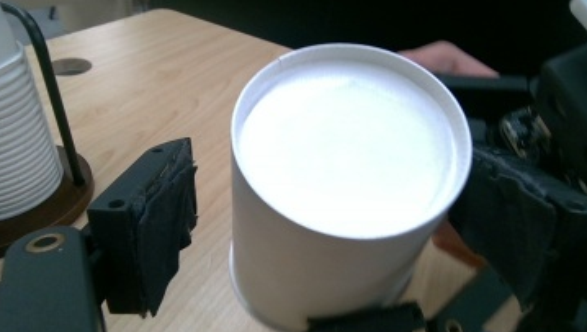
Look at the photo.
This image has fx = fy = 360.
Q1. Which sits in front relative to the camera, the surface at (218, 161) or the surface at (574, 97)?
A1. The surface at (574, 97).

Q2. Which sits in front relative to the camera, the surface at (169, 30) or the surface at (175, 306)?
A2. The surface at (175, 306).

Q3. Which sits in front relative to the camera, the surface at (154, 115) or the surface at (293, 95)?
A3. The surface at (293, 95).

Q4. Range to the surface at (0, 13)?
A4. Roughly 18.9 cm.

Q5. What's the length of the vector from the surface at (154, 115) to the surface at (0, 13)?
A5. Roughly 17.7 cm.

